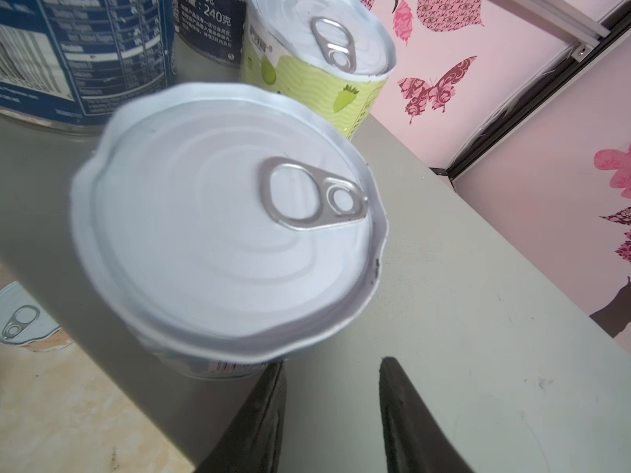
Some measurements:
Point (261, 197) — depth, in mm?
~82 millimeters
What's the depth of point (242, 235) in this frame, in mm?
~76 millimeters
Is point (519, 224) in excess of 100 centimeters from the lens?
no
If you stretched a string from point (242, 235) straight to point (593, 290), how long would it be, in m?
~0.814 meters
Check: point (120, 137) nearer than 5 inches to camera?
yes
